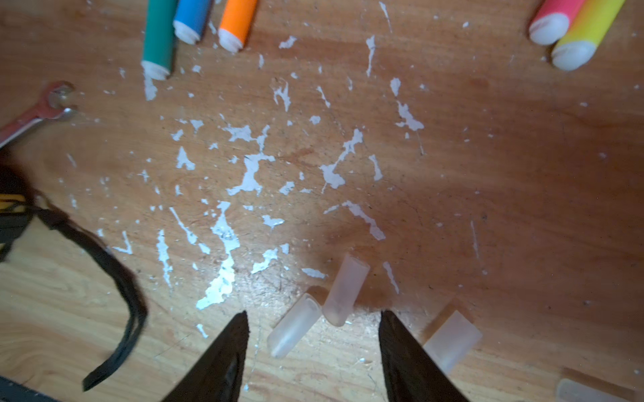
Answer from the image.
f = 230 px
Query: Would the claim 'the pink pen at (551, 27) sits to the left of the blue pen at (191, 15) from the camera's view' be a mistake?
Result: yes
Query: To push the pink pen at (551, 27) off the nearer of the photo's left and right edges, which side of it do I poke, left or right?
Result: left
